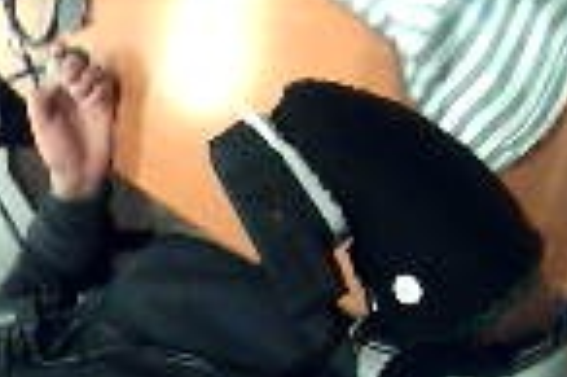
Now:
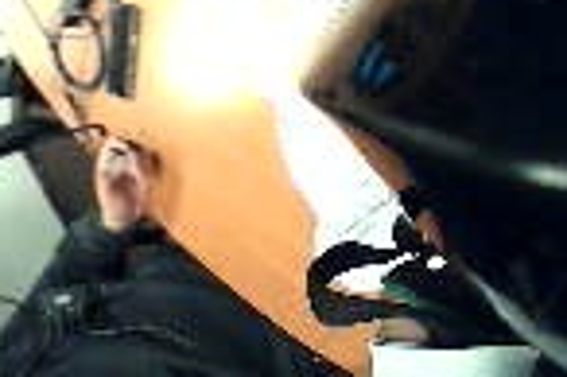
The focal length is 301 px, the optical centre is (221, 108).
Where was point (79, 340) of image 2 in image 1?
[31, 374]
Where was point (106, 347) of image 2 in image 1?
out of view
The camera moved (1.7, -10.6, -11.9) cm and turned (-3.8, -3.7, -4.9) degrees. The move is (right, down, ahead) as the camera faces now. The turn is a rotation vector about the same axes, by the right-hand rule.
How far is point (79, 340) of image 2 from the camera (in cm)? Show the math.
Same point in image 1: (31, 374)
Lens distortion: too large to triangulate
Estimated depth ≈ 33.7 cm
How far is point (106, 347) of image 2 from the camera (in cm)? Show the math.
Same point in image 1: out of view, so can't triangulate
Estimated depth ≈ 32.4 cm
